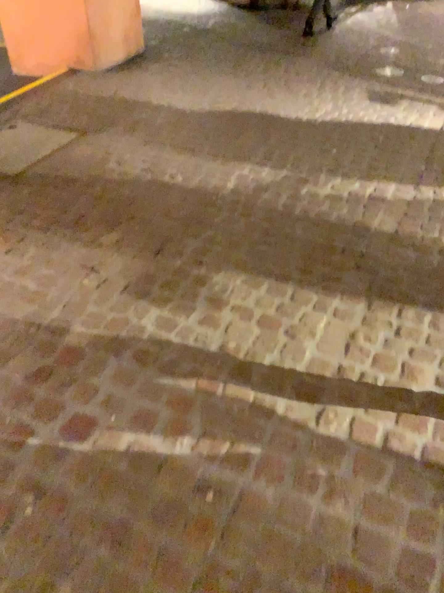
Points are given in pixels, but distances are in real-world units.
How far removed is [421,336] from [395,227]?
0.85 m

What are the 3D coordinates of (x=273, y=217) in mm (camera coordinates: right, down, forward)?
(273, -380, 2602)

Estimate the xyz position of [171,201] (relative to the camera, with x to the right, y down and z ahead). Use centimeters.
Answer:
(-27, -48, 271)

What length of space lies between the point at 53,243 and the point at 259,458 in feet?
4.79

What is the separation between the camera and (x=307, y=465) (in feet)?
4.71

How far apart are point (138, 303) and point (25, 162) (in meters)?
1.64

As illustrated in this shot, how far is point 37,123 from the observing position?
3658 millimetres

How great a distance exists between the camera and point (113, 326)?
1.89 metres

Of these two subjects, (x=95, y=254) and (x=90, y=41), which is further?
(x=90, y=41)

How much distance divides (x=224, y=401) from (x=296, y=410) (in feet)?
0.77

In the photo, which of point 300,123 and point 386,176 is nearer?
point 386,176

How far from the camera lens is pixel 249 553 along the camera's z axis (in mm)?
1229

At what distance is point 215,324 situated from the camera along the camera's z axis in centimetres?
193

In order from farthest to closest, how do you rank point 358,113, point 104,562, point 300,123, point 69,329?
point 358,113 > point 300,123 > point 69,329 > point 104,562

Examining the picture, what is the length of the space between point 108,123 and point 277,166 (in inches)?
54.9

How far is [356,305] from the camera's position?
206 centimetres

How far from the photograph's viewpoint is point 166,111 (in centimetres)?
394

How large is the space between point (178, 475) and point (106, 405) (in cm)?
34

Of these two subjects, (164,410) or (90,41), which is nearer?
(164,410)

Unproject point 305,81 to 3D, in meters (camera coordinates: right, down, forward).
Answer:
(0.83, -2.06, 4.88)

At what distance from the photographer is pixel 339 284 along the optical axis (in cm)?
217

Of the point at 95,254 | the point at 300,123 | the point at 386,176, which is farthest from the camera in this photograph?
the point at 300,123

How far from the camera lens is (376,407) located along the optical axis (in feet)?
5.33
